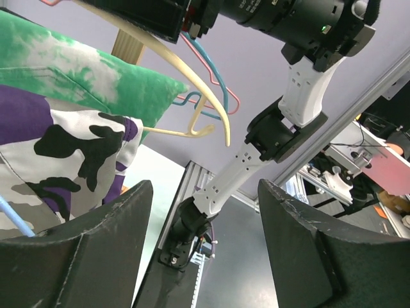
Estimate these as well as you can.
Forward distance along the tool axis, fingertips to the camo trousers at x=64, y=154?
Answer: 7.1 cm.
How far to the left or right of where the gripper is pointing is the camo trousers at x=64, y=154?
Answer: Left 13.4 cm.
